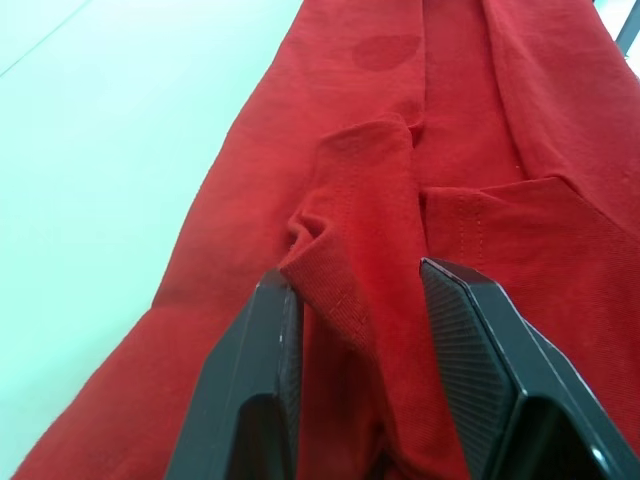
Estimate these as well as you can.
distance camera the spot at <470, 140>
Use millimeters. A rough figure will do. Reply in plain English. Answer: Maybe 154 millimetres.
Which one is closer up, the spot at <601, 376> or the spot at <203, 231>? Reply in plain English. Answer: the spot at <601, 376>
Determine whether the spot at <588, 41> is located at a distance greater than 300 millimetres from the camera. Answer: No.
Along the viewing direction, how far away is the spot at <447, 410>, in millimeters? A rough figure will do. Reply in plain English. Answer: Looks like 86 millimetres.
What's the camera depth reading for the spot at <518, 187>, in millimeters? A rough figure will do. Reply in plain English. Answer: Looks like 130 millimetres.
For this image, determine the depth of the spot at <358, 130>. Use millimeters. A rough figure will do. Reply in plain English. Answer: Its depth is about 148 millimetres.
